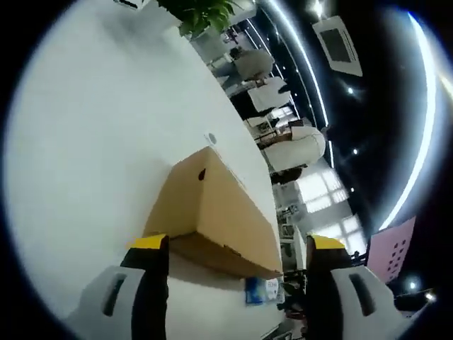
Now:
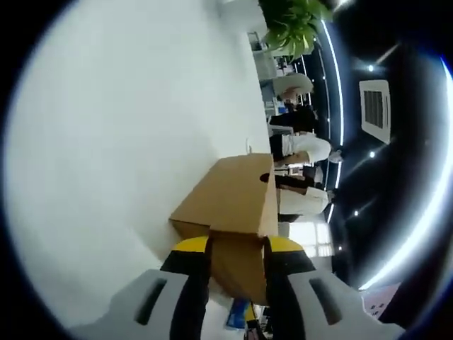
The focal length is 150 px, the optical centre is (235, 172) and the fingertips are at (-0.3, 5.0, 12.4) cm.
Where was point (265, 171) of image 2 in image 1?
[201, 169]
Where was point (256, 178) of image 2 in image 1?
[196, 178]
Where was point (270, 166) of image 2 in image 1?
[207, 161]
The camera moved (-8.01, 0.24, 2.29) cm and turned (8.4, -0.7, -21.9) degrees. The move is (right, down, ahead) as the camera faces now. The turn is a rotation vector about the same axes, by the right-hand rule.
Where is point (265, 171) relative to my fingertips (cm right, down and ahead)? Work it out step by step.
Match in image 1: (201, 169)
Lens distortion: small
Corrected for the turn = (201, 169) rotated by (-8.4, 0.7, 21.9) degrees = (202, 178)
Disparity in x = 202 - 265 = -63 px
Pixels from centre = 202 - 235 = -33 px
Depth = (focal length · move right - pixels from centre · move ahead) / disparity = (150 · (-8.01) - (-33) · 2.29) / (-63) = (-1201.5 - (-75.57)) / (-63) = -1125.93 / (-63) = 17.9 cm
Right of the camera = (x - centre x) · depth / focal length = (265 - 235) · 17.9 / 150 = 3.6 cm
Down from the camera = (y - centre y) · depth / focal length = (171 - 172) · 17.9 / 150 = -0.1 cm
Offset = (right, down, depth) - fingertips = (3.6, -0.1, 17.9) - (-0.3, 5.0, 12.4) = (3.9, -5.1, 5.5) cm
If I closed now, would that point be between the fingertips? no
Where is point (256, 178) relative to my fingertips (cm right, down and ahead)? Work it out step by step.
Match in image 1: (196, 178)
Lens distortion: small
Corrected for the turn = (196, 178) rotated by (-8.4, 0.7, 21.9) degrees = (194, 185)
Disparity in x = 194 - 256 = -62 px
Pixels from centre = 194 - 235 = -41 px
Depth = (focal length · move right - pixels from centre · move ahead) / disparity = (150 · (-8.01) - (-41) · 2.29) / (-62) = (-1201.5 - (-93.89)) / (-62) = -1107.61 / (-62) = 17.9 cm
Right of the camera = (x - centre x) · depth / focal length = (256 - 235) · 17.9 / 150 = 2.5 cm
Down from the camera = (y - centre y) · depth / focal length = (178 - 172) · 17.9 / 150 = 0.7 cm
Offset = (right, down, depth) - fingertips = (2.5, 0.7, 17.9) - (-0.3, 5.0, 12.4) = (2.8, -4.3, 5.5) cm
If I closed now, would that point be between the fingertips? no
